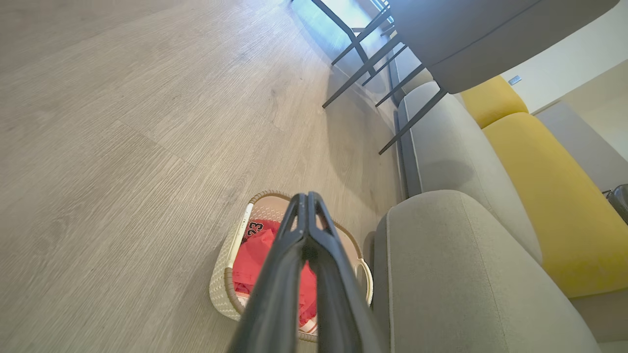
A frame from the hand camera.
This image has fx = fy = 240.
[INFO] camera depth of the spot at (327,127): 102.7 cm
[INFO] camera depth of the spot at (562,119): 182.5 cm
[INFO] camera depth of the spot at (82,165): 41.4 cm
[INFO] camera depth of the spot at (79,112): 46.2 cm
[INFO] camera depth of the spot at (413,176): 116.9 cm
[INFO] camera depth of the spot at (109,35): 59.3 cm
